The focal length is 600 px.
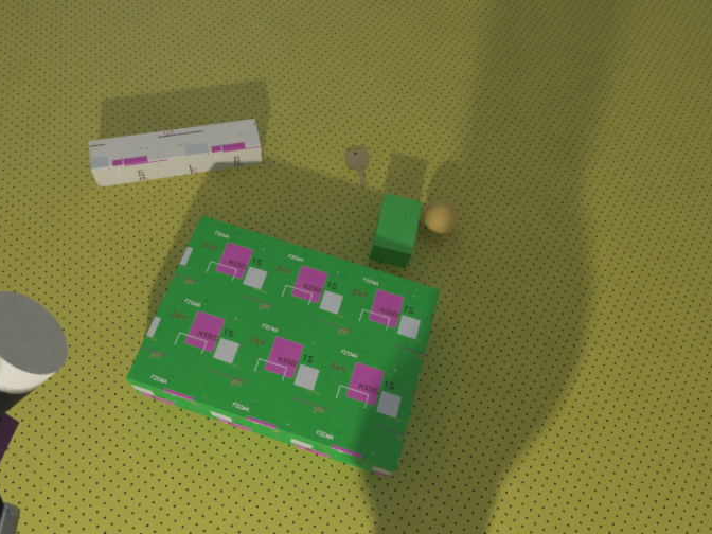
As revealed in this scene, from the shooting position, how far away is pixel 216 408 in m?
0.548

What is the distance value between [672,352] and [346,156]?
0.437 m

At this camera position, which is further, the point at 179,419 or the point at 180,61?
the point at 180,61

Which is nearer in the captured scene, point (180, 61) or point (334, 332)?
point (334, 332)

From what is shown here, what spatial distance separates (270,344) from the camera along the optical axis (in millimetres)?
581

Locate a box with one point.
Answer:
[289, 344]

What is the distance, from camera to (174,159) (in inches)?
27.01

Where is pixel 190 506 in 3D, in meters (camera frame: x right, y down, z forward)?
(-0.158, 0.229, 0.562)

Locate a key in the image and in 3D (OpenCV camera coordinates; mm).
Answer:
(357, 162), at (1, -131, 755)

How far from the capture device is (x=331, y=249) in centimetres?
70.1

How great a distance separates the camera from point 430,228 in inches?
27.87

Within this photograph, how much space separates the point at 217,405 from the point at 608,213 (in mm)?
533

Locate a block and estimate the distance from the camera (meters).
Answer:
(395,230), 0.682 meters

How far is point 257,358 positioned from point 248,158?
10.58 inches

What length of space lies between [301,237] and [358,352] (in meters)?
0.176

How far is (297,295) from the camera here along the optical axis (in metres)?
0.607

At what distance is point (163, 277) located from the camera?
2.159ft

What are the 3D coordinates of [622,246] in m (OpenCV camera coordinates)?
(0.322, -0.025, 0.756)

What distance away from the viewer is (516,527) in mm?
598
